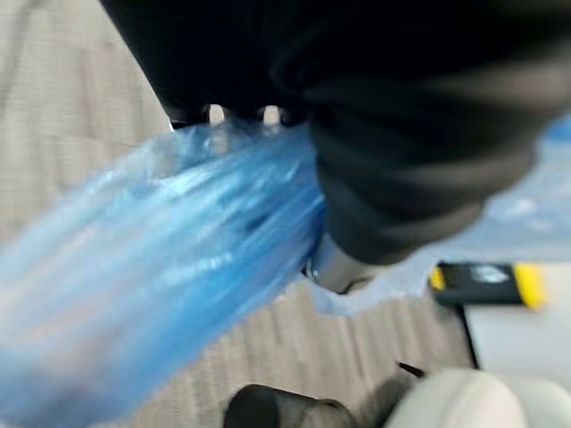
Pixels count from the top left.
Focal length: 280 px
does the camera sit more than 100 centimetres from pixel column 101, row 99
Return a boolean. False
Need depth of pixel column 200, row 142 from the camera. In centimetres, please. 11.2 centimetres.
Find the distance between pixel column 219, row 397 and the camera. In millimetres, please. 633 millimetres.
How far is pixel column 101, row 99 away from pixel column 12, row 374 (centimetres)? 65.2 centimetres.
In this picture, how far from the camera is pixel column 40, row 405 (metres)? 0.090 metres.
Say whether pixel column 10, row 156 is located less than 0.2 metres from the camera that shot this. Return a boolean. False
